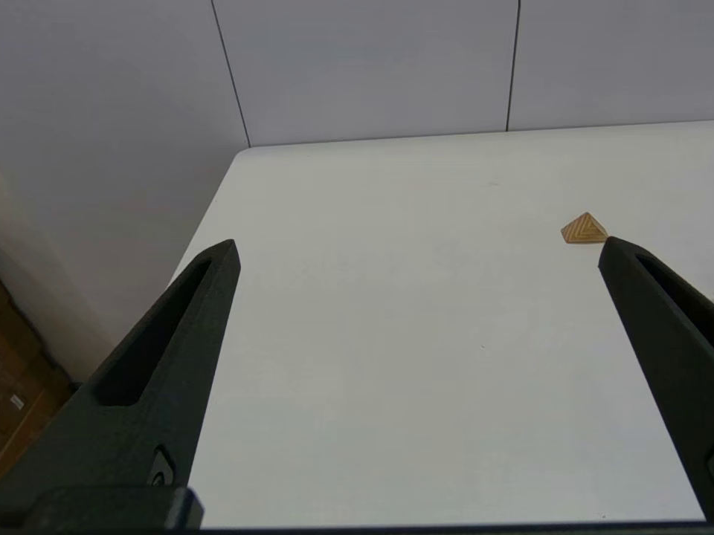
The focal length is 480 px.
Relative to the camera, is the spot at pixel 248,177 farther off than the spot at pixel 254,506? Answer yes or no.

Yes

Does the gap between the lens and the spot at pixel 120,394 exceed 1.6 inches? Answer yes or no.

Yes

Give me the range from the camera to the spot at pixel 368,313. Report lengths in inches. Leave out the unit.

17.8

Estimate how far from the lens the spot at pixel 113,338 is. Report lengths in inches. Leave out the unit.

43.9

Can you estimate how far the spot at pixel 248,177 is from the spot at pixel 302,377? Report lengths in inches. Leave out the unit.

14.3

